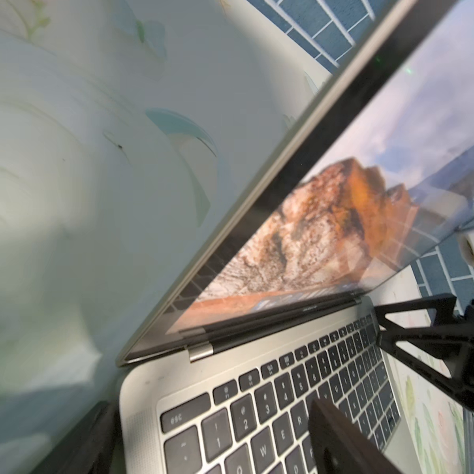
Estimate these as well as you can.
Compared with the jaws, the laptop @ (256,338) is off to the right.
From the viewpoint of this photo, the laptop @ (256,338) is 15.0 centimeters away.
